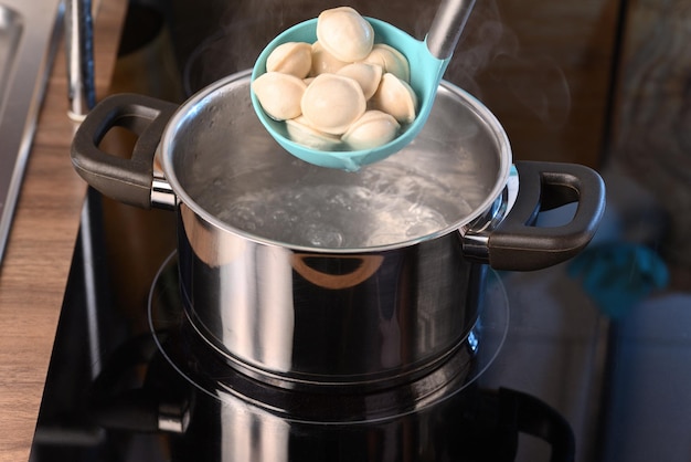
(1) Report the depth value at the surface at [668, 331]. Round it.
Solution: 94 centimetres
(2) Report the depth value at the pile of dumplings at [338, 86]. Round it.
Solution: 87 centimetres
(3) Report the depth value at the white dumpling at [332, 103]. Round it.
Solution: 87 centimetres
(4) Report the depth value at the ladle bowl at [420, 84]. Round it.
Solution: 90 centimetres
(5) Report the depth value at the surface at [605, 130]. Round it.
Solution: 110 centimetres
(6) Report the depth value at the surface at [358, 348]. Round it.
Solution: 86 centimetres
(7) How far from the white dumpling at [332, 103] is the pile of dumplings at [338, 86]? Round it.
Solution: 1 centimetre
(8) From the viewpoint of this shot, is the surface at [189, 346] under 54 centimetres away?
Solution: no
